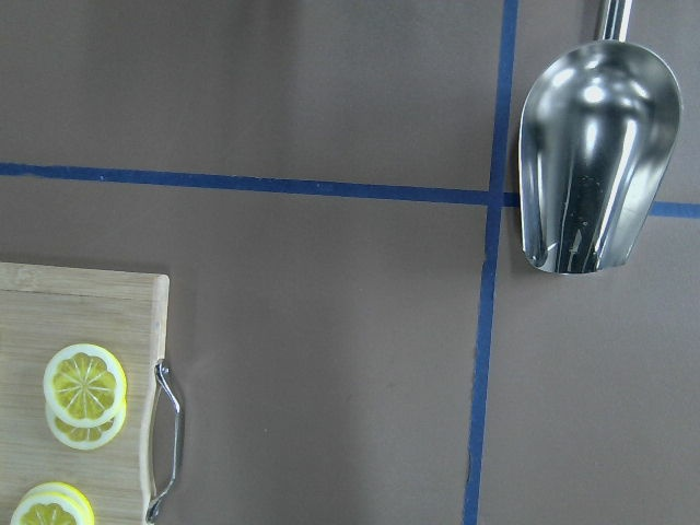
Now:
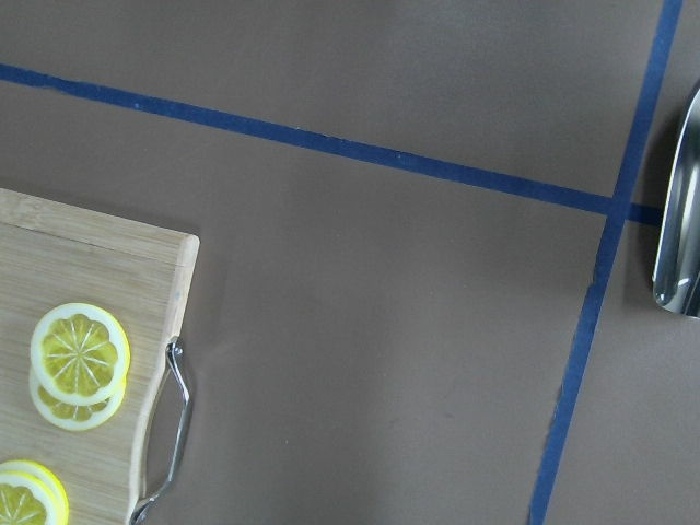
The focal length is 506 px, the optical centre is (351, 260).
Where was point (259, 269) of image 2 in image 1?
[221, 293]
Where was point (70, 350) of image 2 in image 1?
[76, 383]
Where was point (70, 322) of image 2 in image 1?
[73, 360]
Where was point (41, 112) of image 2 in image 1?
[24, 195]
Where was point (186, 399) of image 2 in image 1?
[177, 409]
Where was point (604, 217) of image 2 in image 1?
[485, 207]
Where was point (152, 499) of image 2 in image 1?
[162, 497]
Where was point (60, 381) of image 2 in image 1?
[72, 410]
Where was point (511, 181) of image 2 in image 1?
[408, 190]
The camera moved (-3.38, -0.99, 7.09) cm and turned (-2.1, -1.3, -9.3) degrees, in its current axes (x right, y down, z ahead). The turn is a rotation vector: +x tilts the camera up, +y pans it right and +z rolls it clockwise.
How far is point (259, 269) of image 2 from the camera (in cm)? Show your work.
Same point in image 1: (221, 293)
Lens distortion: small
With the camera's turn undone = (221, 293) rotated by (2.1, 1.3, 9.3) degrees = (231, 254)
Parallax in x = 231 − 259 = -28 px
Pixels from centre = 231 − 351 = -120 px
Depth = (focal length × move right − pixels from centre × move ahead) / parallax = (506 × (-3.38) − (-120) × 7.09) / (-28) = (-1710.28 − (-850.8)) / (-28) = -859.48 / (-28) = 30.7 cm
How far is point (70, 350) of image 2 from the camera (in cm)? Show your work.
Same point in image 1: (76, 383)
Lens distortion: small
With the camera's turn undone = (76, 383) rotated by (2.1, 1.3, 9.3) degrees = (78, 318)
Parallax in y = 318 − 350 = -32 px
Pixels from centre = 318 − 260 = 58 px
Depth = (focal length × move down − pixels from centre × move ahead) / parallax = (506 × (-0.99) − 58 × 7.09) / (-32) = (-500.94 − 411.22) / (-32) = -912.16 / (-32) = 28.5 cm
